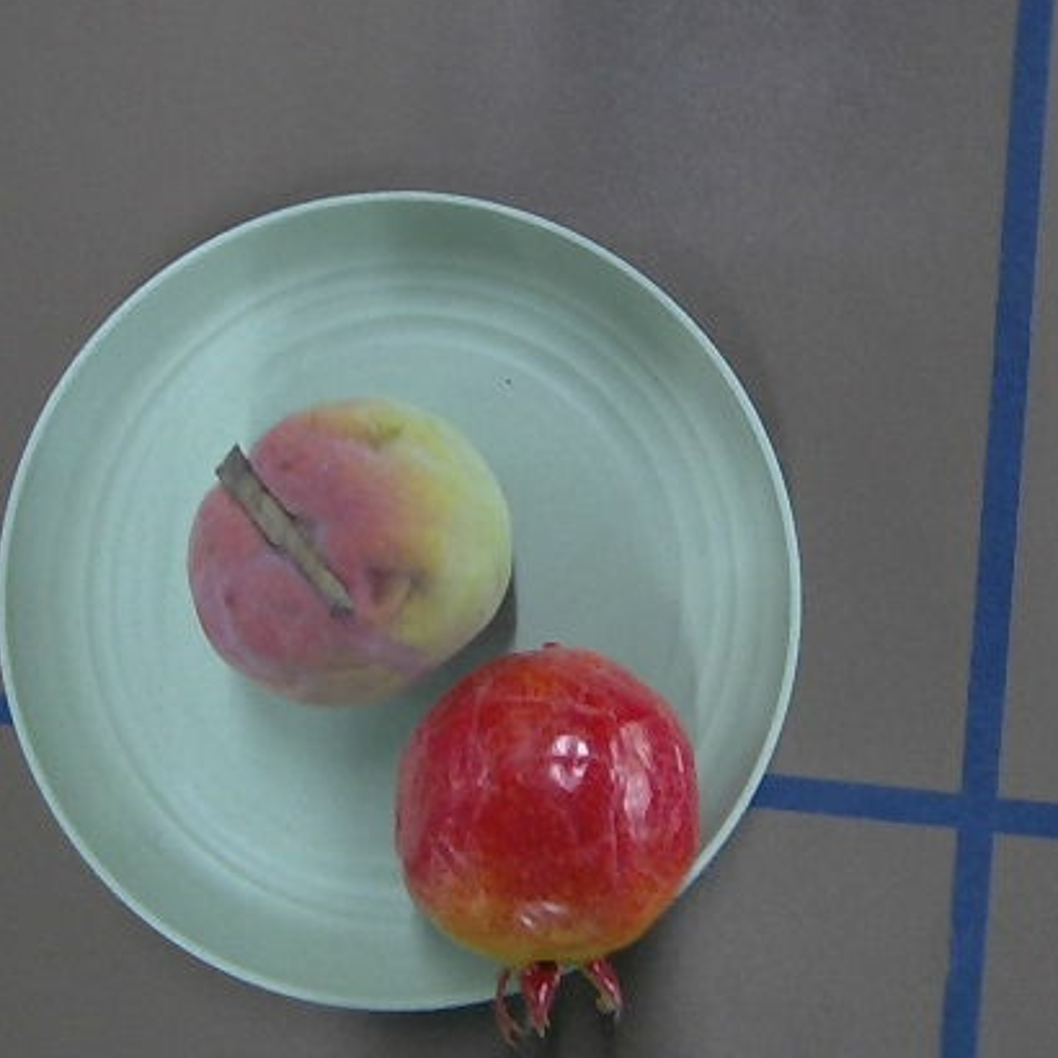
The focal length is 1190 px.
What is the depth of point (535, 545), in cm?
35.4
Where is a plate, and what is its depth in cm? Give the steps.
Location: (228, 806)
Edges: (44, 797), (741, 388)
Span in the image = √((741 - 44)² + (797 - 388)²) = 808 px
Actual span ≈ 23.0 cm
Depth = focal length · actual span / span in the image = 1190 · 23.0 / 808 = 33.9 cm
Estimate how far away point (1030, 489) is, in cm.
34.2
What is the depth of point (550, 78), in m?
0.37
